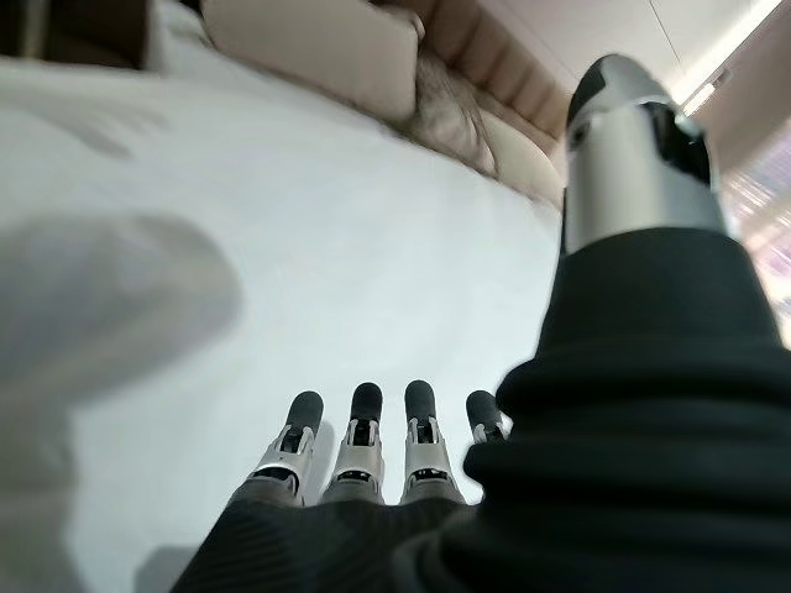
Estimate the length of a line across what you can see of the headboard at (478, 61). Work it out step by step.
True size ≈ 23.1 cm
Endpoints: (463, 77), (507, 32)
Size in the image = √((507 − 463)² + (77 − 32)²) = 63 px
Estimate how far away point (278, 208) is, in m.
0.38
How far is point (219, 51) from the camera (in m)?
0.80
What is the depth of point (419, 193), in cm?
56.0
